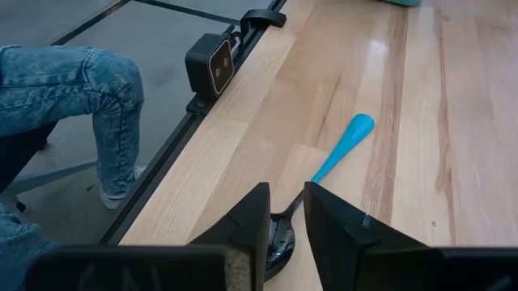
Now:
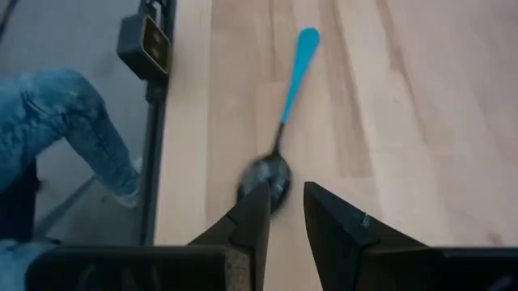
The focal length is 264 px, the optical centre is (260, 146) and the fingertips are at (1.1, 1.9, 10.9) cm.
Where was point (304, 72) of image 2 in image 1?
[347, 152]
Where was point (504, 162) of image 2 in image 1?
out of view
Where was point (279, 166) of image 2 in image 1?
[288, 232]
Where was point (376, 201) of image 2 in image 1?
out of view
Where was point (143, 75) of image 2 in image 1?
[196, 88]
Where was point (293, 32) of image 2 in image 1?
[349, 113]
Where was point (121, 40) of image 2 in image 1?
[194, 47]
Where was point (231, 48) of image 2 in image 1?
[285, 101]
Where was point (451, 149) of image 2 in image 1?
out of view
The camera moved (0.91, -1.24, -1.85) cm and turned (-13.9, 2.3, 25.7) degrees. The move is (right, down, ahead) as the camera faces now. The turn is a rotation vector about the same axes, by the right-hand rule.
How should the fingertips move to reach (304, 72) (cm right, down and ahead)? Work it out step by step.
Same point in image 1: (347, 152)
Lens distortion: small
Without the rotation = (347, 152) rotated by (13.9, -2.3, -25.7) degrees = (318, 52)
Disparity in y = 52 − 72 = -20 px
Pixels from centre = 52 − 146 = -94 px
Depth = (focal length × move down − pixels from centre × move ahead) / disparity = (264 × (-1.24) − (-94) × (-1.85)) / (-20) = (-327.36 − 173.9) / (-20) = -501.26 / (-20) = 25.1 cm
Right of the camera = (x − centre x) × depth / focal length = (304 − 260) × 25.1 / 264 = 4.2 cm
Down from the camera = (y − centre y) × depth / focal length = (72 − 146) × 25.1 / 264 = -7.0 cm
Offset = (right, down, depth) − fingertips = (4.2, -7.0, 25.1) − (1.1, 1.9, 10.9) = (3.1, -8.9, 14.2) cm
Between the fingers? no
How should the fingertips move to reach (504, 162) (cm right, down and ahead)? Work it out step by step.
Same point in image 1: out of view, so can't triangulate
Depth by eye ≈ 19.7 cm
Right of the camera ≈ 18.5 cm
Down from the camera ≈ 1.2 cm
Offset = (right, down, depth) − fingertips = (18.5, 1.2, 19.7) − (1.1, 1.9, 10.9) = (17.4, -0.7, 8.8) cm
Between the fingers? no
